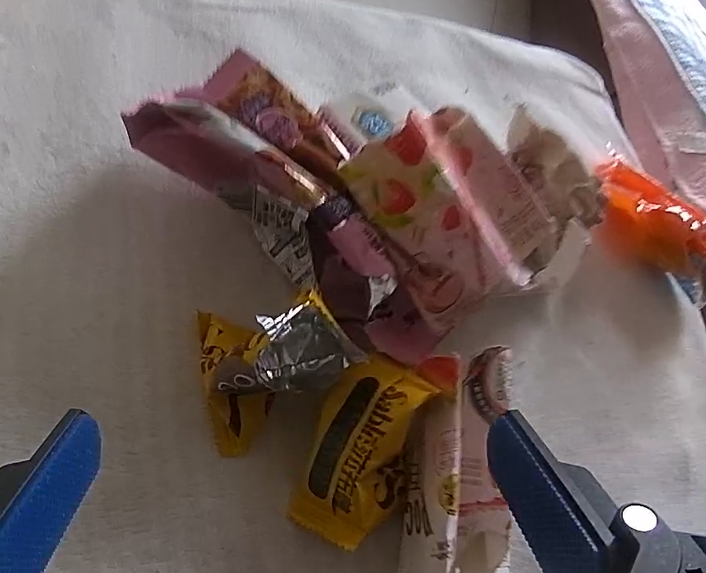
(1) Using depth, how far is the point at (396,93) from the point at (190,570)? Measure in centimeters. A rough figure will do. Leave out the unit.
Solution: 23
(2) I'd like the distance from the camera to the point at (190,570). Measure in centimeters. A rough figure will do. Leave out the unit.
Solution: 15
(3) how far away is the point at (396,93) from the camera in this shot
Measure in centimeters. A rough figure will do. Leave out the unit.
Solution: 23
(4) Depth to the point at (300,69), please. Measure in centimeters. A rough figure will do. Leave out the unit.
Solution: 27
(5) So how far away from us is the point at (335,417) in this picture? Measure in centimeters. A rough figure will do. Leave out the unit.
Solution: 17
